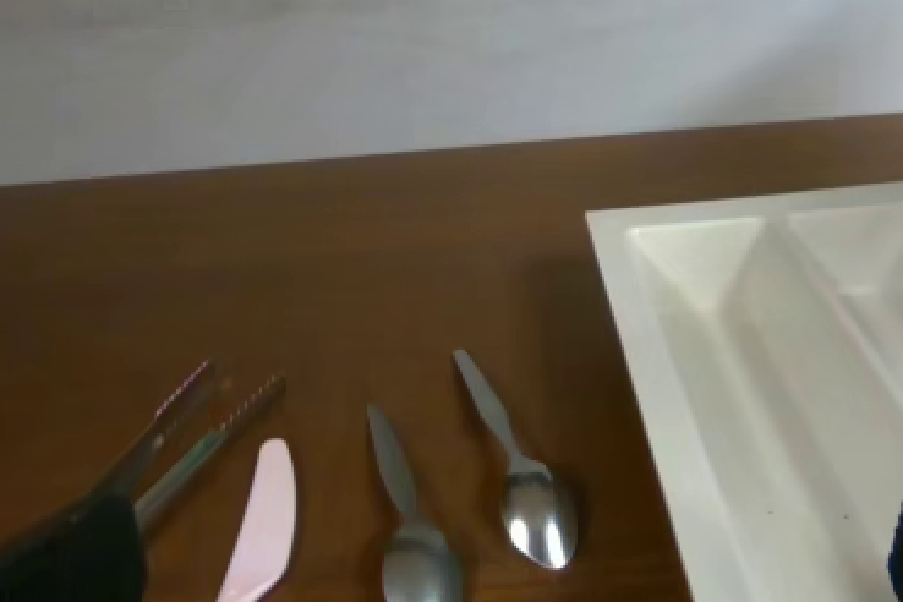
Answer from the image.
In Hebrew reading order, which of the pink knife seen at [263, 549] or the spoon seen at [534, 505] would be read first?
the spoon

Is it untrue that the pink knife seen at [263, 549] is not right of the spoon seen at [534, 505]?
no

